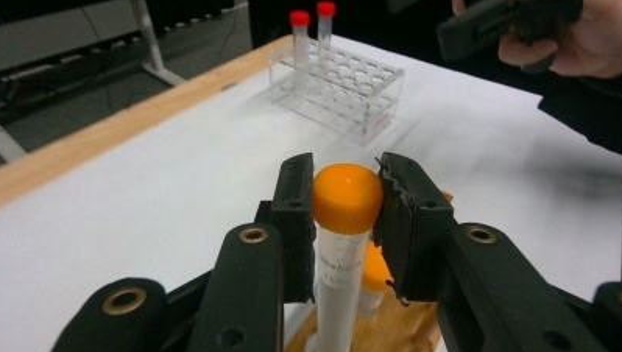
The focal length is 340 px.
- the spot at pixel (424, 109) or the spot at pixel (544, 36) nearer to camera
- The spot at pixel (544, 36).
- How much distance lies between the spot at pixel (424, 109) and the spot at pixel (544, 36), point to point? Use mm.
- 224 mm.
- Please report the distance between the lens and the spot at pixel (13, 242). Use mm.
- 303 mm.
- Not the pixel distance, the real one: how far is the spot at pixel (13, 242) from the spot at pixel (153, 198)? Use mm.
- 119 mm.
- Need depth of the spot at pixel (211, 7) from the camera. Use mm.
- 2500 mm.
